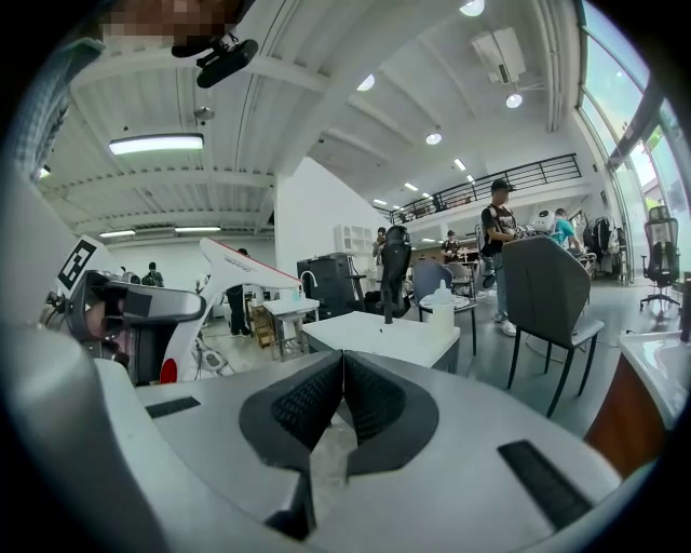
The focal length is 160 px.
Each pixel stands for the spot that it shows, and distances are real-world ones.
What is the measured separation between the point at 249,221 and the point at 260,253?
0.958 m

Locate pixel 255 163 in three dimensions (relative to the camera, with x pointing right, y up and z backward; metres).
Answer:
(-1.394, 1.663, -2.054)

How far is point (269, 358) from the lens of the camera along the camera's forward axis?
196.1 cm

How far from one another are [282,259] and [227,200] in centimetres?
229.7

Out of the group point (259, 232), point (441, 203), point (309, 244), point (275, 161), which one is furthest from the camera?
point (441, 203)

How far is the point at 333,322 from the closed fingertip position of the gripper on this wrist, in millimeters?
876

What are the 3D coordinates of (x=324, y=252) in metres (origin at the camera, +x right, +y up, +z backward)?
(-0.449, 0.405, -3.351)

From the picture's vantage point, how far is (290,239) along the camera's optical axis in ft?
7.303

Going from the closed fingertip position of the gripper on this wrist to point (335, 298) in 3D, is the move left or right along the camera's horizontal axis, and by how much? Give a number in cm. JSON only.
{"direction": "left", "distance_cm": 13.2}

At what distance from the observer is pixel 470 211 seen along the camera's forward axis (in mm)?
4452

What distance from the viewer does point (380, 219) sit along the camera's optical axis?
446.4 centimetres

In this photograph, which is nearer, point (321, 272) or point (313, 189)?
point (321, 272)

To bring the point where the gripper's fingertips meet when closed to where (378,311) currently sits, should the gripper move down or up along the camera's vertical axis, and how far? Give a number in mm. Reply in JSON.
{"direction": "down", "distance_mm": 302}

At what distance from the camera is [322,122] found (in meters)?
1.328

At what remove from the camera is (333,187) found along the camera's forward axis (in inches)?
141.50

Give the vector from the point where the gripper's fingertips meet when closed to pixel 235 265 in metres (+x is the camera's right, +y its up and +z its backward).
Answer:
(-0.125, 0.061, -0.067)

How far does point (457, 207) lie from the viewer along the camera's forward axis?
4.729m

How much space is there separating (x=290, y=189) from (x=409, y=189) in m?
6.000

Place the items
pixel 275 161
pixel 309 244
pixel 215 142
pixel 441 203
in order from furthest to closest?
1. pixel 441 203
2. pixel 309 244
3. pixel 275 161
4. pixel 215 142

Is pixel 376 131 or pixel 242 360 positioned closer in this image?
pixel 242 360

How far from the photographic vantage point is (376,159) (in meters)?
5.966

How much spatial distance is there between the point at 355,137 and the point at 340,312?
5.878 metres

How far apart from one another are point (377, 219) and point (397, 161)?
144.50 inches

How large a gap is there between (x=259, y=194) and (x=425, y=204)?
5.875 m

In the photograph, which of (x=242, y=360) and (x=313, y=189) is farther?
(x=313, y=189)

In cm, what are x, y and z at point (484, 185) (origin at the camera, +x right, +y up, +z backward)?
(451.0, 282.5, -401.3)

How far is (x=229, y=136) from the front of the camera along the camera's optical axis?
140.7cm
